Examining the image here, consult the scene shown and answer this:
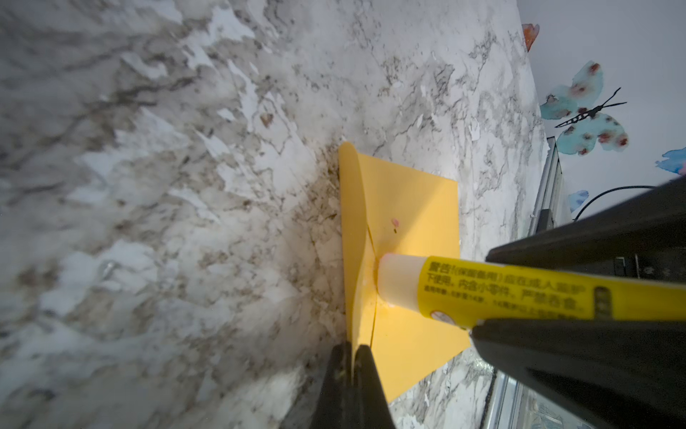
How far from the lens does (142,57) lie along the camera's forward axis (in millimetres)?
64

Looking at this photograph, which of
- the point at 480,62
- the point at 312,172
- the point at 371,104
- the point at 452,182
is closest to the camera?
the point at 312,172

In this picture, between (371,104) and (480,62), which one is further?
(480,62)

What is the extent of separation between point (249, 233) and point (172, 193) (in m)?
0.02

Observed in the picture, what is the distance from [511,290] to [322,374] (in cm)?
7.2

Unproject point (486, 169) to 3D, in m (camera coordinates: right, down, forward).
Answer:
(0.132, -0.043, 0.226)

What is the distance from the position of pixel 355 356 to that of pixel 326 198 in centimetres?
5.8

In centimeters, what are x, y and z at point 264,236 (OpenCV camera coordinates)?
(-2.8, 0.6, 8.3)

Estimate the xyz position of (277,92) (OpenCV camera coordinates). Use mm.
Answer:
(-26, -44, 89)

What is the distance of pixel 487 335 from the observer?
7.0 centimetres

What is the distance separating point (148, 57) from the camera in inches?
2.57

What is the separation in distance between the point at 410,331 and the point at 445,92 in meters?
0.16

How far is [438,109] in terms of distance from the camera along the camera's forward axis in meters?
0.17

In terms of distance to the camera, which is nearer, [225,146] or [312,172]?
[225,146]

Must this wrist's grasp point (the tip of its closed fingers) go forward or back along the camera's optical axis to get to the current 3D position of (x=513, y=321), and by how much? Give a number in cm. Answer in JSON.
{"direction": "back", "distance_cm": 2.9}

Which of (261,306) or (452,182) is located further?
(452,182)

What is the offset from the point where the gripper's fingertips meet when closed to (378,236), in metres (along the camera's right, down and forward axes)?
(0.015, -0.043, 0.018)

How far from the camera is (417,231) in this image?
0.444ft

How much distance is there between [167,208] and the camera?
0.215ft

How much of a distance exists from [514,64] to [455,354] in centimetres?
35.6

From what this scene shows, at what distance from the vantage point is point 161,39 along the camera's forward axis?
0.221 ft

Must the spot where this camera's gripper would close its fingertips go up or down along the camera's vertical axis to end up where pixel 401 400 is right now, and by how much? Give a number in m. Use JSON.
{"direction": "down", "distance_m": 0.036}

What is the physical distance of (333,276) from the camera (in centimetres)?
10.0

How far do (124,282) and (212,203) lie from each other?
0.03 meters

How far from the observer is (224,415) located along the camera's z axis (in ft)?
0.23

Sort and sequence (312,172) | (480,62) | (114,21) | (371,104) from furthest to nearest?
(480,62) > (371,104) > (312,172) > (114,21)

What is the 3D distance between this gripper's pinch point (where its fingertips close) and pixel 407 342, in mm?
44
